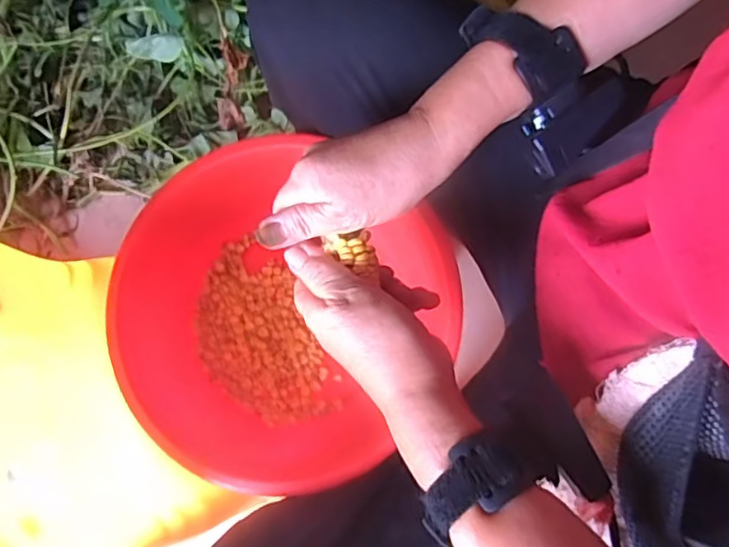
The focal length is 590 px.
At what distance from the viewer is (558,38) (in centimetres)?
33.6

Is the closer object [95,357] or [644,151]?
[644,151]

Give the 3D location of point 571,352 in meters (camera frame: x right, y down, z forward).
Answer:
(0.127, 0.049, 0.362)

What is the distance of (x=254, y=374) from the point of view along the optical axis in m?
0.537

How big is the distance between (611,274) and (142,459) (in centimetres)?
38.4

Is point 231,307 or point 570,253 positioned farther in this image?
point 231,307

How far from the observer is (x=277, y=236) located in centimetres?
36.2

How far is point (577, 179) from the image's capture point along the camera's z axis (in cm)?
39.5

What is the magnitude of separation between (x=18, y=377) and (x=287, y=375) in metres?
0.215

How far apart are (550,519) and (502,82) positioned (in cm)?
23.5

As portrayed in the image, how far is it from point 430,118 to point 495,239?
163 mm

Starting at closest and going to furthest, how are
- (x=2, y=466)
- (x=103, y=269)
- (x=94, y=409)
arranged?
(x=2, y=466), (x=94, y=409), (x=103, y=269)

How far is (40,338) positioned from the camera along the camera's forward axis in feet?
1.433

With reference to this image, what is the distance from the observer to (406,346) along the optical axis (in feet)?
1.067

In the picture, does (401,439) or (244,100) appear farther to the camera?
(244,100)

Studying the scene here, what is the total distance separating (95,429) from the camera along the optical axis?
0.455 meters

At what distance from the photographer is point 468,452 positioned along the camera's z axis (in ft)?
0.948

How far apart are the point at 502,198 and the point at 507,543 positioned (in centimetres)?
26.1

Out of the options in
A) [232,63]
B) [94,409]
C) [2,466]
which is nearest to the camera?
[2,466]

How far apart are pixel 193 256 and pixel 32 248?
401mm

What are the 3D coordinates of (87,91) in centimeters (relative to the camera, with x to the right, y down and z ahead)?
(-40.7, -26.7, 86.5)

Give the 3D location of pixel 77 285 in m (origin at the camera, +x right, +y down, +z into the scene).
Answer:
(-0.240, 0.010, 0.492)

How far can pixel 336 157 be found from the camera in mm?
345
